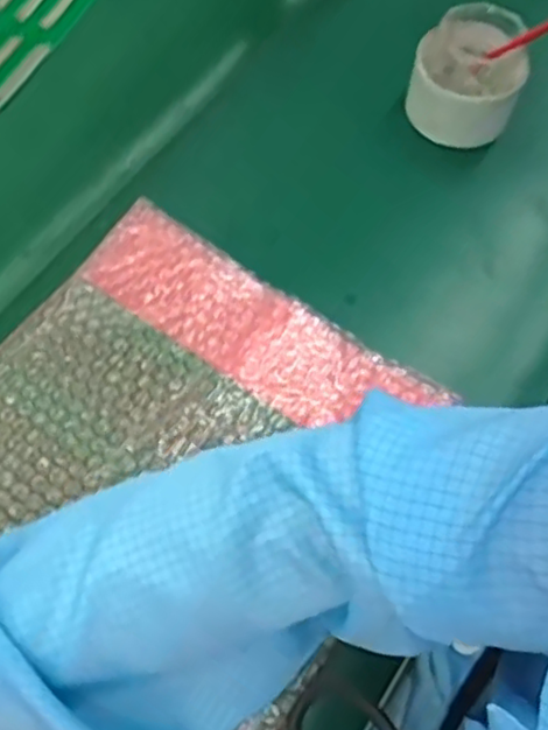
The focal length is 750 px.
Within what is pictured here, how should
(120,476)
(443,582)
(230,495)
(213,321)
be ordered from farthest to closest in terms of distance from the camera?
(213,321) → (120,476) → (230,495) → (443,582)

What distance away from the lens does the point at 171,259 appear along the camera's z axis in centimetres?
51.9

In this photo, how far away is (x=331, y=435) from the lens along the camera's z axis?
306 millimetres

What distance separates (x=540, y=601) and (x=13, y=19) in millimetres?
673

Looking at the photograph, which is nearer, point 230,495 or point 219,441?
point 230,495

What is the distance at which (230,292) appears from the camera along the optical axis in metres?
0.513

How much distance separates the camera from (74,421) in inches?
18.31

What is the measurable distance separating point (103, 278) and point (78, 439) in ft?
0.388

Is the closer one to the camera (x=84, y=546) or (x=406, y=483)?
(x=406, y=483)

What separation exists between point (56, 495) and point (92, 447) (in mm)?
35

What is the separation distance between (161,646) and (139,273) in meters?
0.275

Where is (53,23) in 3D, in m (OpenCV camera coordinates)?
(-0.201, -0.309, 0.682)

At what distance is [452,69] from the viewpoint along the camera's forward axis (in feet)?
1.882

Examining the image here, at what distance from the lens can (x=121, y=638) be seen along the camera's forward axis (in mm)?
306

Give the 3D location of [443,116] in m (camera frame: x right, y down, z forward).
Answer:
(0.131, -0.192, 0.586)

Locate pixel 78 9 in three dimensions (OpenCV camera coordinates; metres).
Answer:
(-0.180, -0.325, 0.689)

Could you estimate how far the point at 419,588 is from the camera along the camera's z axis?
262mm

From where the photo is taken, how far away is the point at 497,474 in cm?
26.0

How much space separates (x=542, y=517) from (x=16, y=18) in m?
0.656

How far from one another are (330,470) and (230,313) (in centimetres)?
23.2

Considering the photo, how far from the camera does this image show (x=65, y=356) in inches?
19.09

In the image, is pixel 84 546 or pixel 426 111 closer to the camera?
pixel 84 546

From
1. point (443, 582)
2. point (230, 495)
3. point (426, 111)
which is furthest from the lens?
point (426, 111)
